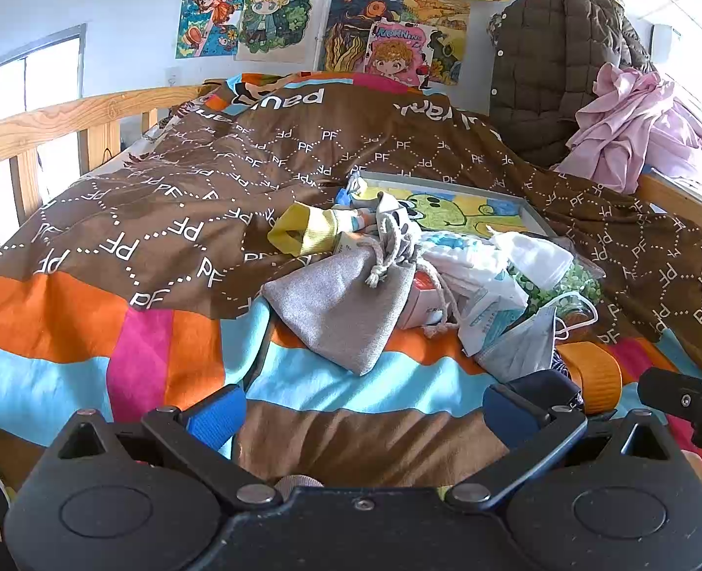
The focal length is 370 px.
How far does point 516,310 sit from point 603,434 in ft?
0.79

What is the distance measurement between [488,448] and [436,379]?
0.225 feet

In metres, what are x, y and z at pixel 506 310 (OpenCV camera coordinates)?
(0.138, 0.022, 0.307)

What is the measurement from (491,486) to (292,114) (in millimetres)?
870

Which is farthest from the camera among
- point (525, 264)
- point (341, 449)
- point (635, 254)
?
point (635, 254)

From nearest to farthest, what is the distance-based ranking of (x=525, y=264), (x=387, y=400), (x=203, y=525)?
(x=203, y=525) → (x=387, y=400) → (x=525, y=264)

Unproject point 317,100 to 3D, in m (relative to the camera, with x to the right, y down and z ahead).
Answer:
(-0.085, -0.456, 0.825)

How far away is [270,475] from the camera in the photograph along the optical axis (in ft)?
0.62

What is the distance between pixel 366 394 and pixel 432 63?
1326 mm

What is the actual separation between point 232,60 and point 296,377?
1317mm

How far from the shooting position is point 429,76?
119.6cm

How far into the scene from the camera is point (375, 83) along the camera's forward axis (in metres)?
0.90

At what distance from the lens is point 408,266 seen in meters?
0.32

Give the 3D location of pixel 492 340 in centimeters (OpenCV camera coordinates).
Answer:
(13.2, 5.1, 32.3)

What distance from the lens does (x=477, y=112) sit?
1269 mm

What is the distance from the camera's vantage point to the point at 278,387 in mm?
243

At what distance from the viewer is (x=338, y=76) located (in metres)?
0.90

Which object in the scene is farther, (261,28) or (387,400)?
(261,28)

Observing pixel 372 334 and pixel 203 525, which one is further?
pixel 372 334

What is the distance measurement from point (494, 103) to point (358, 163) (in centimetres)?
59.8

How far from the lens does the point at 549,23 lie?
0.75m

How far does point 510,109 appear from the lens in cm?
95.5

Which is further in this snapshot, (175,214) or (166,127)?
(166,127)
